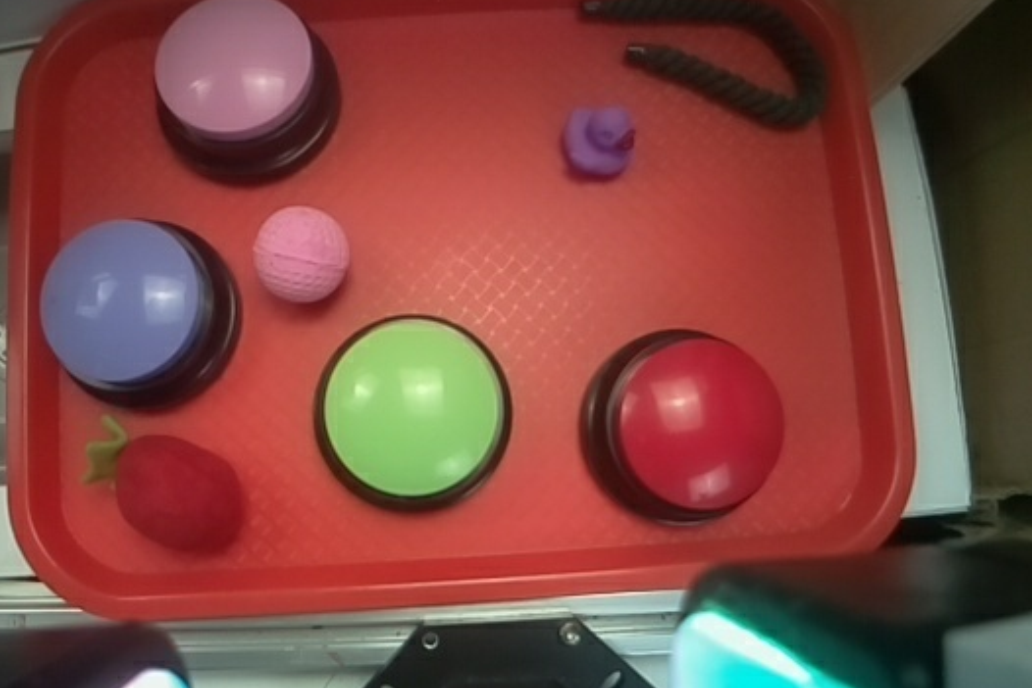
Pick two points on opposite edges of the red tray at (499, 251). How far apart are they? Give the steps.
Real span ≈ 41.8 cm
Opposite edges: (10, 309), (892, 257)
Apparent span = √((892 − 10)² + (309 − 257)²) = 884 px
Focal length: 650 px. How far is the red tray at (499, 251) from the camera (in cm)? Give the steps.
Distance from the camera = focal length × real span / apparent span = 650 × 41.8 / 884 = 30.7 cm
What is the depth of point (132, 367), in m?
0.28
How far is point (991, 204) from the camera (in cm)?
29.4
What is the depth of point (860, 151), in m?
0.30
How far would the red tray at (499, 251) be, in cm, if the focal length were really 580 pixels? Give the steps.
Distance from the camera = focal length × real span / apparent span = 580 × 41.8 / 884 = 27.4 cm
